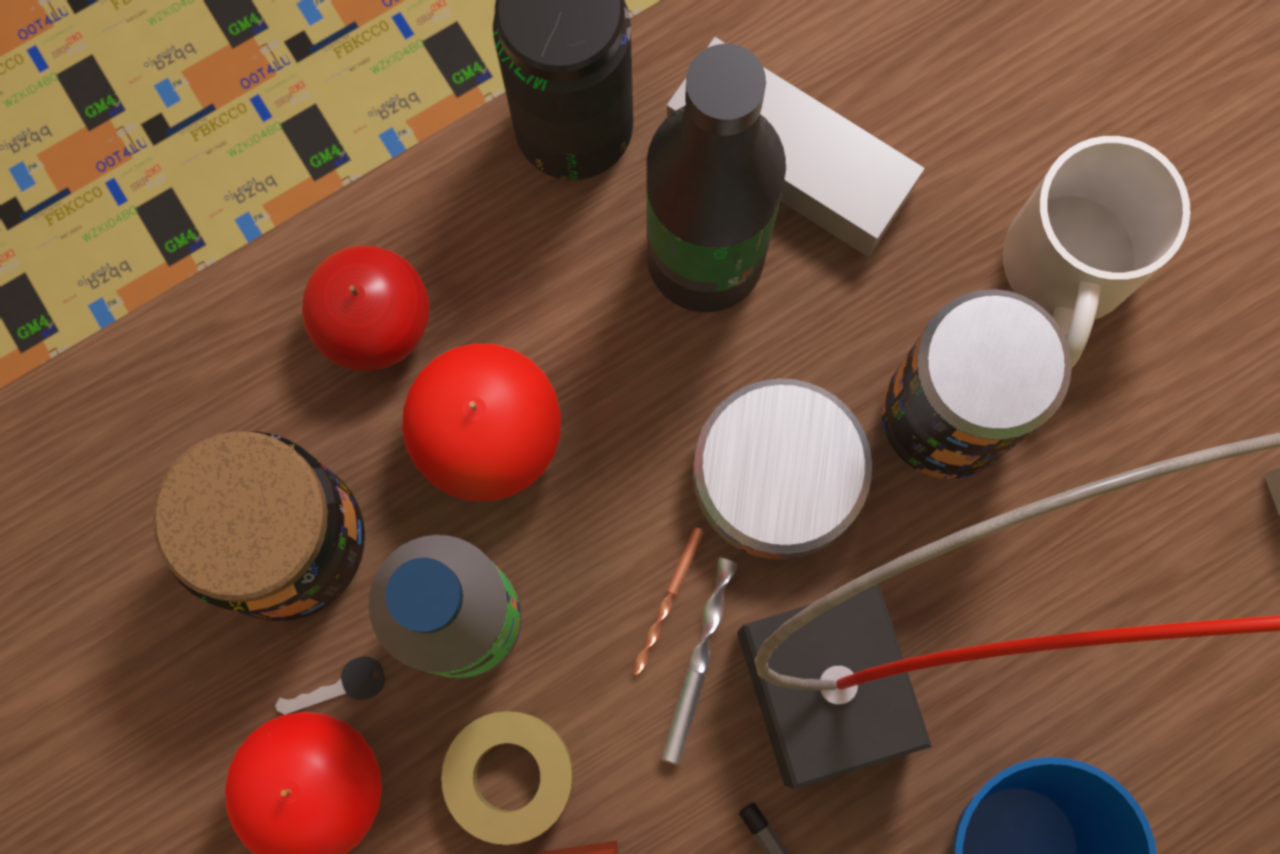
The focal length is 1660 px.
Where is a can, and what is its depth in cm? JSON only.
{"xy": [781, 469], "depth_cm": 79.2}
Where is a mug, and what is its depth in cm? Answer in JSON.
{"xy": [1099, 225], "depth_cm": 84.5}
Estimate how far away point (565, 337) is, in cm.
84.0
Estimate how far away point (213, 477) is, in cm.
72.8
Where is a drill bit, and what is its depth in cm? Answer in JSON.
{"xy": [697, 668], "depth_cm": 80.3}
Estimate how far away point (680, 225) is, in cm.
71.1
